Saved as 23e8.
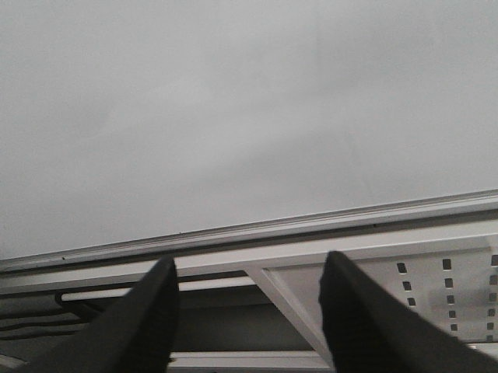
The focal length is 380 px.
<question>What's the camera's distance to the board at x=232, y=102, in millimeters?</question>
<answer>231 mm from the camera.</answer>
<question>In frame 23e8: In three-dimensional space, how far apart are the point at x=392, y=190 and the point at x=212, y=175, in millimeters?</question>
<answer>Straight line: 131 mm.</answer>
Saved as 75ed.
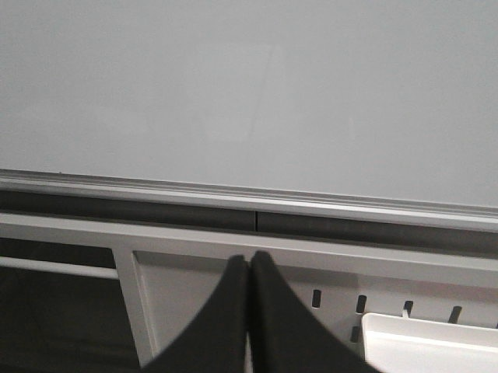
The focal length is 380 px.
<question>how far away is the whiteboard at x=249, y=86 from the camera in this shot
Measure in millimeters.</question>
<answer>Somewhere near 258 mm.</answer>
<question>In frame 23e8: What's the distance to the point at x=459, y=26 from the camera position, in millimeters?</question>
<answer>181 mm or so.</answer>
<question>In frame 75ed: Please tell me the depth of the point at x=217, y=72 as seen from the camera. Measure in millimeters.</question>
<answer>Somewhere near 257 mm.</answer>
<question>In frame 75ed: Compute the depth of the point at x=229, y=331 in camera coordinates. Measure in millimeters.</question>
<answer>73 mm from the camera.</answer>
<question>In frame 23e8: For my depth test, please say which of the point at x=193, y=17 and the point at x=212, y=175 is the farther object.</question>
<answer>The point at x=212, y=175.</answer>
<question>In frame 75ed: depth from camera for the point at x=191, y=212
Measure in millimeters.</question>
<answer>It's about 322 mm away.</answer>
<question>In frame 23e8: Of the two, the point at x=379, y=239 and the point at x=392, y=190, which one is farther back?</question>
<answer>The point at x=379, y=239, it's more distant.</answer>
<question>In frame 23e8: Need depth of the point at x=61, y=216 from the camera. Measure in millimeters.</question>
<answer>It's 355 mm away.</answer>
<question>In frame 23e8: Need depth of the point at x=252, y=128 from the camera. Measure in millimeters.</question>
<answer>I'd estimate 246 mm.</answer>
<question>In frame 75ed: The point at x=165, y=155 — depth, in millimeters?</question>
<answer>Somewhere near 295 mm.</answer>
